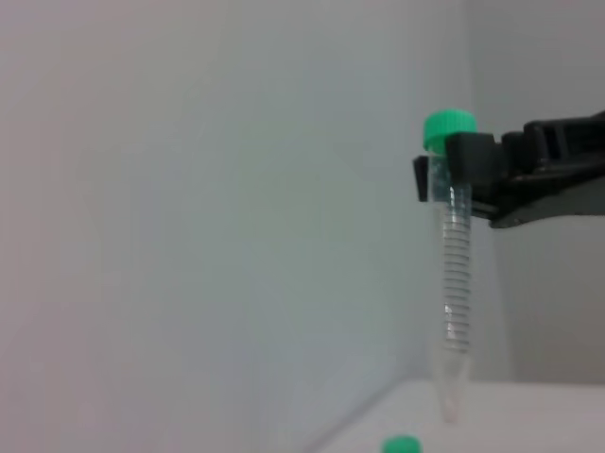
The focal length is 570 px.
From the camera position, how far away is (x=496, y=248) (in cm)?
79.7

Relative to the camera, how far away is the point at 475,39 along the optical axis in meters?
0.782

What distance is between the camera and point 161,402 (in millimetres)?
426

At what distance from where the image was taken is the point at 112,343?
0.404 m

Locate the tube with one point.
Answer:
(452, 273)

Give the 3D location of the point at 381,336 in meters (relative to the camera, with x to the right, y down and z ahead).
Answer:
(0.089, 0.113, 0.603)

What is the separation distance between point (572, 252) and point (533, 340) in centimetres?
13.2

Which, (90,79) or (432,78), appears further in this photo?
(432,78)

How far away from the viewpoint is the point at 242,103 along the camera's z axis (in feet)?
1.648

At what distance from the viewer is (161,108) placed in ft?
1.460

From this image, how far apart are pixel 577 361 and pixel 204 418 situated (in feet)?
1.672

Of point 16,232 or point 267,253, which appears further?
point 267,253

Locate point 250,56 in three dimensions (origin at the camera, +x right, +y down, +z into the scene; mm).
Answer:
(-41, -154, 514)

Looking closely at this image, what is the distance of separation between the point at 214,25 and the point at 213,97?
62 mm

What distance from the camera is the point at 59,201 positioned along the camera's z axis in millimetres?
386

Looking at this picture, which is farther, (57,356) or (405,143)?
(405,143)

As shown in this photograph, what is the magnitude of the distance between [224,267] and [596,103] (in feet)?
1.628

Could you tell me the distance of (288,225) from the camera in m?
0.524
